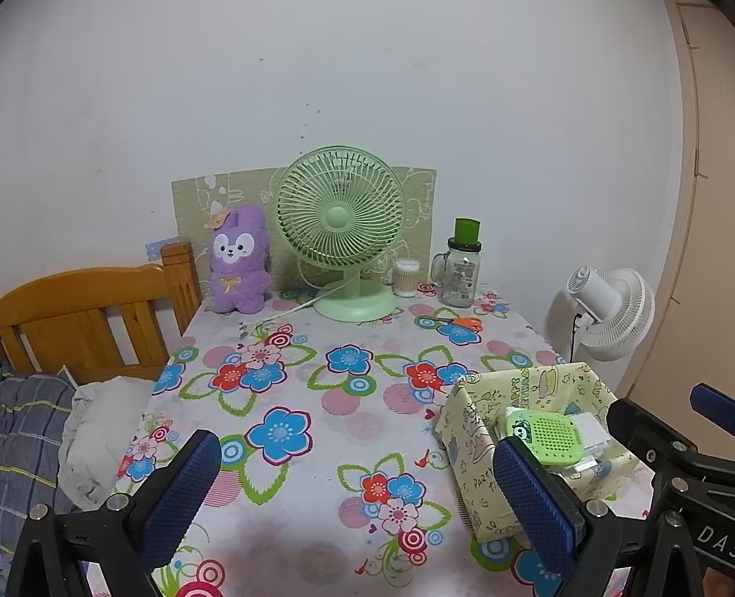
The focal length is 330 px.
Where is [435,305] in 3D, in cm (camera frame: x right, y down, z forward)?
(14.8, 1.4, 70.9)

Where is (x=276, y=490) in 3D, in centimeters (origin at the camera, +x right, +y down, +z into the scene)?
(-9.7, 20.3, 29.8)

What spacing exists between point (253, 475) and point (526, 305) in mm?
886

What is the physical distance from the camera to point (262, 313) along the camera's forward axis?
66.3 cm

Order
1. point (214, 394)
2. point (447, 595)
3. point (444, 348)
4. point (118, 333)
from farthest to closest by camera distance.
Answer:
point (118, 333)
point (444, 348)
point (214, 394)
point (447, 595)

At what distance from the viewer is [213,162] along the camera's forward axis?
2.038 ft

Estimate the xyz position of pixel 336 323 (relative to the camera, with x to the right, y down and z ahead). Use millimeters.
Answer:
(-60, 48, 629)

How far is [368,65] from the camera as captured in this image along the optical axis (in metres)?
0.588

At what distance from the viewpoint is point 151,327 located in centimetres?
70.6

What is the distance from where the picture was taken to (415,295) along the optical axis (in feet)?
2.468

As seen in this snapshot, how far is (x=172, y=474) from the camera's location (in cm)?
7.2

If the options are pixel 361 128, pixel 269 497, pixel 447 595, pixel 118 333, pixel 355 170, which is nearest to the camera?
pixel 447 595

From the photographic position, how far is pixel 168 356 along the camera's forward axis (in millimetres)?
765

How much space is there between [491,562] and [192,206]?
0.814 metres

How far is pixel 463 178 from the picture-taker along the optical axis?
0.737 meters

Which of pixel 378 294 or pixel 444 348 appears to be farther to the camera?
pixel 378 294

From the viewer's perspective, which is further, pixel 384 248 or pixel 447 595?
pixel 384 248

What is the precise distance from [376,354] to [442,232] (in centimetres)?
39.7

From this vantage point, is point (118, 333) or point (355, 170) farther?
point (118, 333)

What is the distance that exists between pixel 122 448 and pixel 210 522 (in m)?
0.273

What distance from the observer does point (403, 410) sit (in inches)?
16.59

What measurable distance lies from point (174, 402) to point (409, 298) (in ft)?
1.742

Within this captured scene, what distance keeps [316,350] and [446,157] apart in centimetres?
52.9
